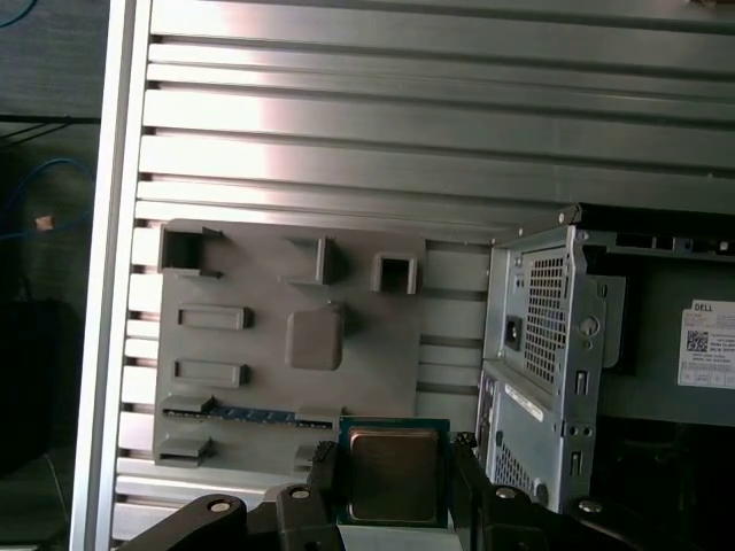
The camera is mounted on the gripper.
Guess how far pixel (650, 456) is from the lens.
35.7 centimetres
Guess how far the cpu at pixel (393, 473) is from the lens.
15.1 centimetres
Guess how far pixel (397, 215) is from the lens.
38.4 centimetres
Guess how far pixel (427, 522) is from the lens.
15.0 centimetres
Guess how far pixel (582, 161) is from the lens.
37.9 centimetres
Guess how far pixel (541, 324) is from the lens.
28.7 centimetres
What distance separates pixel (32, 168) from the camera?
126.8 centimetres
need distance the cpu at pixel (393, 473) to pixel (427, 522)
2.0 centimetres
